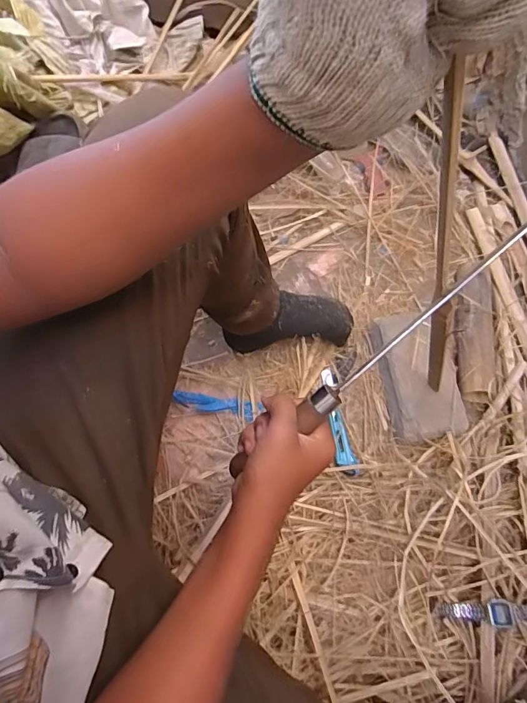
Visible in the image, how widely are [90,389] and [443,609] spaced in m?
0.58

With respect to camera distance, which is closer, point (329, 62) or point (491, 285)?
point (329, 62)

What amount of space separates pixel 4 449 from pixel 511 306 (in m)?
0.76

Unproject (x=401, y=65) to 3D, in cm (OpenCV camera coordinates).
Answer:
(5.1, -10.6, 16.2)

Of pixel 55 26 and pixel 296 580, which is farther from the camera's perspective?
pixel 55 26

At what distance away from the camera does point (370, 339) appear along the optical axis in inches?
30.35

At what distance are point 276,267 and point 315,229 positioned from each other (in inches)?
4.32

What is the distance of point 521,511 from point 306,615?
34.9cm

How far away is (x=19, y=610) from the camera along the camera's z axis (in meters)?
0.25

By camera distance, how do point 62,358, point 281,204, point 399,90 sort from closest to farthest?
point 399,90
point 62,358
point 281,204

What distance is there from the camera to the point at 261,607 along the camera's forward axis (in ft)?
1.98

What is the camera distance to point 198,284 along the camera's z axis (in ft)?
1.23

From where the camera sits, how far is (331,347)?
2.499 feet

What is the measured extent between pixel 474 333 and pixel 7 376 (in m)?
0.68

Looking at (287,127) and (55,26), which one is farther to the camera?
(55,26)

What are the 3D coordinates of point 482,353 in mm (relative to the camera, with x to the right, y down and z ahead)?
(360, 3, 720)

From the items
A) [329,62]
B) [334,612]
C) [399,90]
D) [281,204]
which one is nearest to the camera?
[329,62]

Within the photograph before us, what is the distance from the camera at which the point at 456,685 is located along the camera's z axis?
0.57m

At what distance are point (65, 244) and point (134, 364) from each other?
135mm

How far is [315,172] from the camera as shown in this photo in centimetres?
83.7

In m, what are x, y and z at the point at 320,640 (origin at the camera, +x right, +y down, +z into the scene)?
(0.078, 0.399, 0.604)

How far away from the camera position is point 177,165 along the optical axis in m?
0.22

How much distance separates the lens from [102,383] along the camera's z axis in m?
0.34
